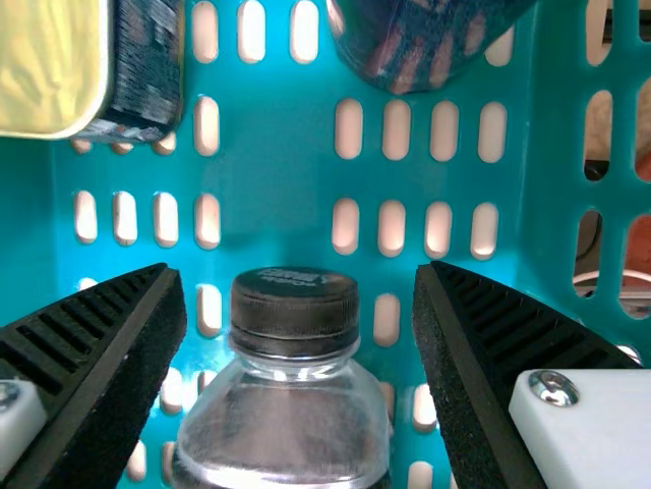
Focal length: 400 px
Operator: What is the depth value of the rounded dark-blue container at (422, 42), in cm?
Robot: about 9.3 cm
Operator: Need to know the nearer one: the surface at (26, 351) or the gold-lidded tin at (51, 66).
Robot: the surface at (26, 351)
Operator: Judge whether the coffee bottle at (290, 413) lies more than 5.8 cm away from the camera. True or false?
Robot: true
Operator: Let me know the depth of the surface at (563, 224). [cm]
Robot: about 12.8 cm
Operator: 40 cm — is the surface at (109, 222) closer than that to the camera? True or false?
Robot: true
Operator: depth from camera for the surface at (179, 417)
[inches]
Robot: about 6.9 in
